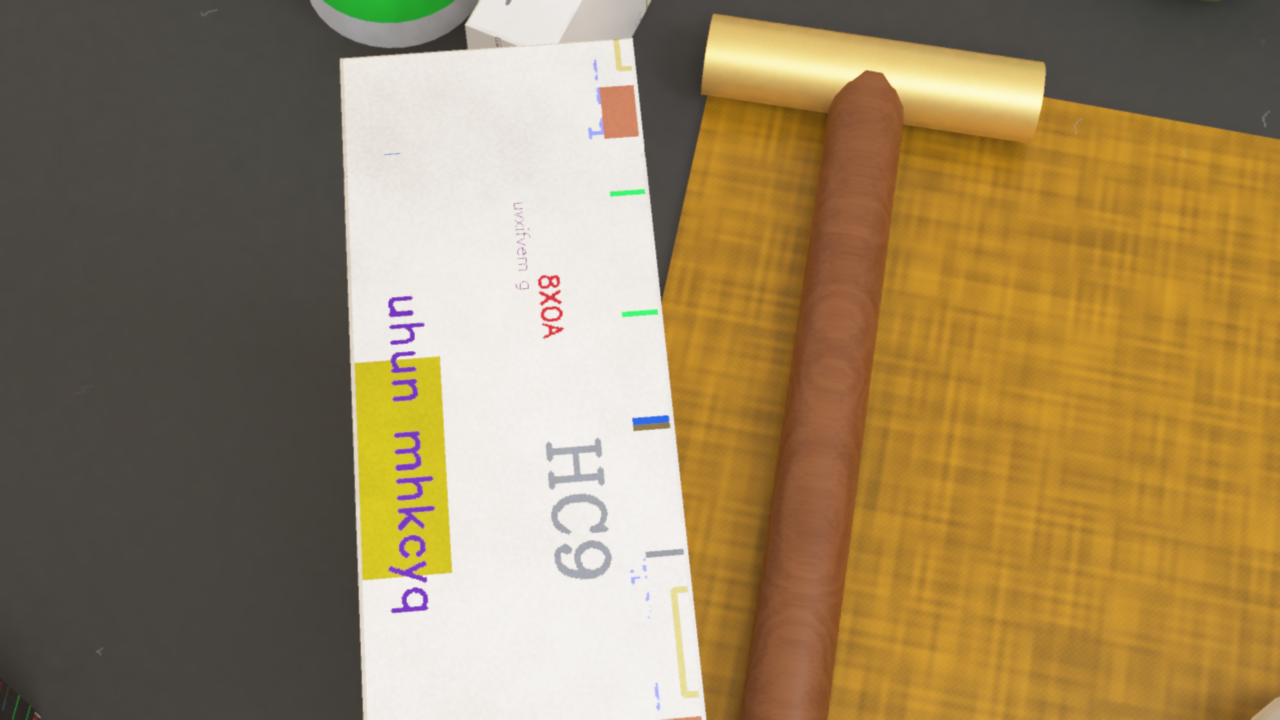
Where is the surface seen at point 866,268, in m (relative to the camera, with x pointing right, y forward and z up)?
(0.070, 0.607, 0.028)

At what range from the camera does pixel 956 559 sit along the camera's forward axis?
593 millimetres

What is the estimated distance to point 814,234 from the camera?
0.62 metres

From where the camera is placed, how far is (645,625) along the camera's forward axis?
35.7 centimetres

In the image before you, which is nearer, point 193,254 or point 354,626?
point 354,626

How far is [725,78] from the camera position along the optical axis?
640 mm

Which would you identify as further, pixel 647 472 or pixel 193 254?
pixel 193 254

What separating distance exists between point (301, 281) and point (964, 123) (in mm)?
222

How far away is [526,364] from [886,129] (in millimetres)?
280

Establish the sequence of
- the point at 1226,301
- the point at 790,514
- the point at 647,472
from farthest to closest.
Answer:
the point at 1226,301, the point at 790,514, the point at 647,472

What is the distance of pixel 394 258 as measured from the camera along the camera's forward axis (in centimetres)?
38.7

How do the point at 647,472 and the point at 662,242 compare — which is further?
the point at 662,242

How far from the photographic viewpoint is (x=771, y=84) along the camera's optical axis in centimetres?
63.9

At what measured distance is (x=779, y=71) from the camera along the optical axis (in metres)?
0.64

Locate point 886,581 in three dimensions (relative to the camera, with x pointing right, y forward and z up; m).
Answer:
(0.075, 0.590, -0.067)

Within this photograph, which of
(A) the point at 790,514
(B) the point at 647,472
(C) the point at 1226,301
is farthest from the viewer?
(C) the point at 1226,301

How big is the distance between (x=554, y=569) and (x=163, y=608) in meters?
0.26

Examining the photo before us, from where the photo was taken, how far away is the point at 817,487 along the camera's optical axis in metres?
0.57

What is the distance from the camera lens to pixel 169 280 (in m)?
0.63

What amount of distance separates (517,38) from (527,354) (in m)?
0.23

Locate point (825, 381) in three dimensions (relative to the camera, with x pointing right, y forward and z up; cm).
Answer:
(5.6, 58.9, -0.6)

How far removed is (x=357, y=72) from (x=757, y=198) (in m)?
0.26

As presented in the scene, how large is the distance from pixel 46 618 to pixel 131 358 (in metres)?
0.09
